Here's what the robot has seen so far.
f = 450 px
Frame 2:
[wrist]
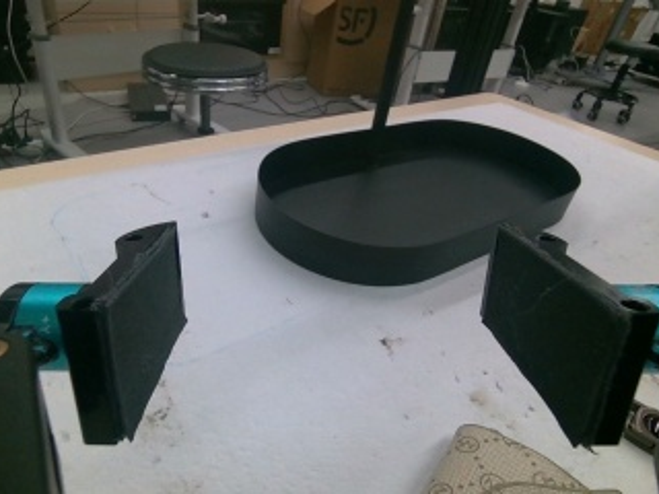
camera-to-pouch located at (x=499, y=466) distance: 6.5 inches
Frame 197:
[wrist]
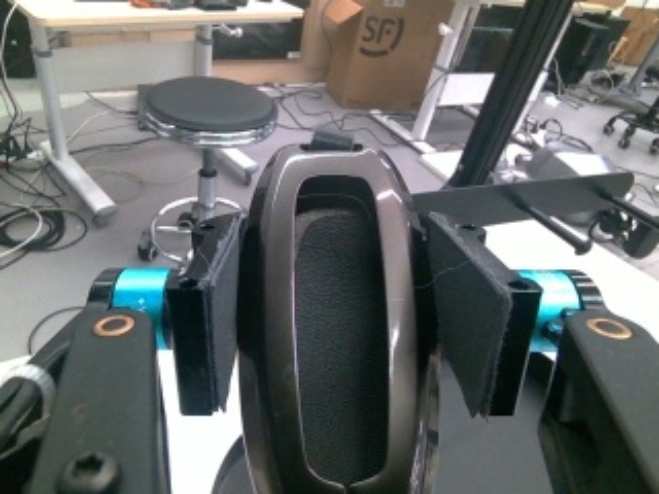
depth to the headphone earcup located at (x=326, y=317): 3.7 inches
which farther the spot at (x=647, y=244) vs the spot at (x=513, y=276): The spot at (x=647, y=244)
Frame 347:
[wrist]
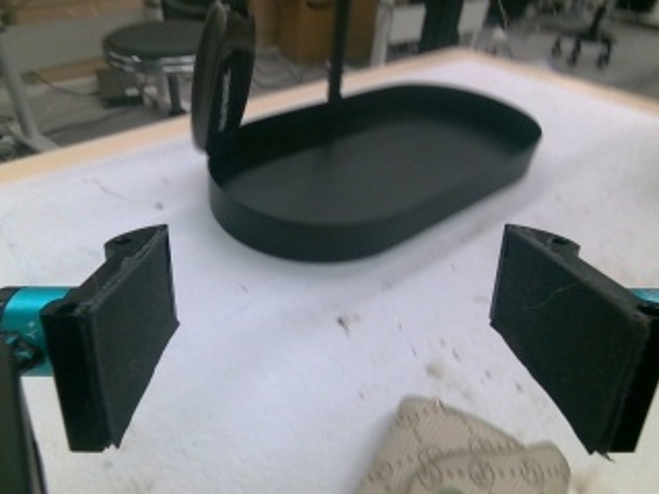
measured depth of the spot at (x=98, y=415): 2.7 inches
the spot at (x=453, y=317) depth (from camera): 9.6 inches
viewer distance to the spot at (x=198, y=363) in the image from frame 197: 3.1 inches
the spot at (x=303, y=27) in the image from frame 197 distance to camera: 99.4 inches
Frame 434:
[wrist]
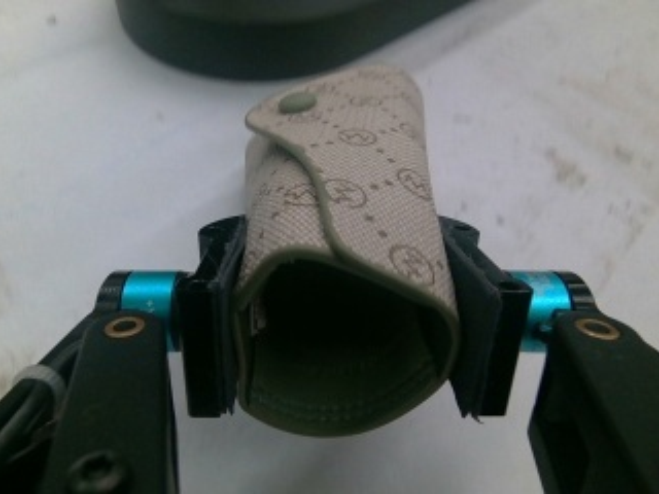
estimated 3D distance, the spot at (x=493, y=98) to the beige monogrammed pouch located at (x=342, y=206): 6.3 inches
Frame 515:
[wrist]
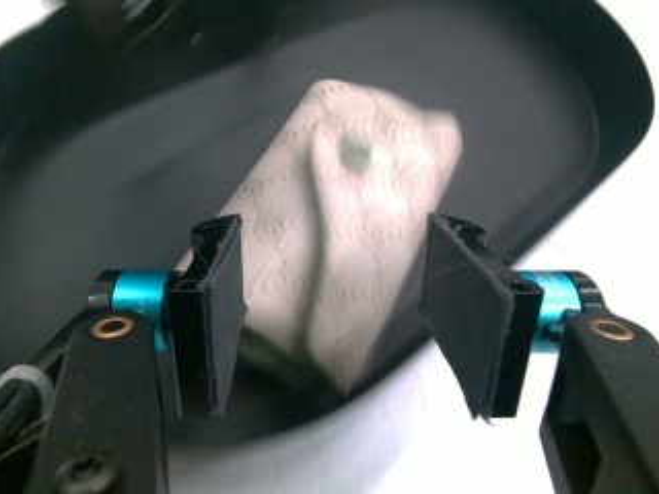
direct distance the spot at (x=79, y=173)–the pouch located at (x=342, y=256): 3.8 inches
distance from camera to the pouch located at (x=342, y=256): 4.8 inches
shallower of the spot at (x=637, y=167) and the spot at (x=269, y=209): The spot at (x=269, y=209)
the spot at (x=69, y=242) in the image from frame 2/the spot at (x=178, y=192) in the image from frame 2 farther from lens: The spot at (x=178, y=192) in the image from frame 2
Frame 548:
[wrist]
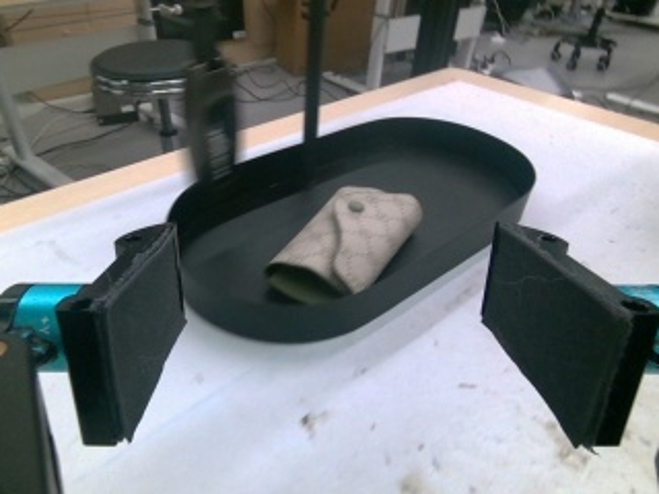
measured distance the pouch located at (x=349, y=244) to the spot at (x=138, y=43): 44.1 inches
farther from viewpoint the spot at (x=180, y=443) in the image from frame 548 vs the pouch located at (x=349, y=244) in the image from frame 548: The pouch located at (x=349, y=244) in the image from frame 548
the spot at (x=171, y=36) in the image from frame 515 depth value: 6.9 inches
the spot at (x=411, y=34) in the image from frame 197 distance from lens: 93.7 inches
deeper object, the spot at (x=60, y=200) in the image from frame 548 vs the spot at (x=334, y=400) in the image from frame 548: The spot at (x=60, y=200) in the image from frame 548
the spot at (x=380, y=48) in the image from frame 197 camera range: 93.7 inches
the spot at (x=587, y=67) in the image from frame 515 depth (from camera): 9.2 inches
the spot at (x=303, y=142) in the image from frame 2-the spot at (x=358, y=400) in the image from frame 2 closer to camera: The spot at (x=358, y=400) in the image from frame 2
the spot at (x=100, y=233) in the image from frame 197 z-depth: 52.5 inches
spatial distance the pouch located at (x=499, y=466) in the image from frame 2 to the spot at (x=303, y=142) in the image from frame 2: 10.8 inches
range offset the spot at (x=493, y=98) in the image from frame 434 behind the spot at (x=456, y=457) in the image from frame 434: 3.6 inches
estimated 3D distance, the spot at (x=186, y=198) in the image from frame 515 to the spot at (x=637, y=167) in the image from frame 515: 8.5 inches
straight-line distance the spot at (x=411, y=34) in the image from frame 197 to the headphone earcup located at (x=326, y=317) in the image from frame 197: 101.8 inches
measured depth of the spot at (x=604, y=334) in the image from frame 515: 2.9 inches
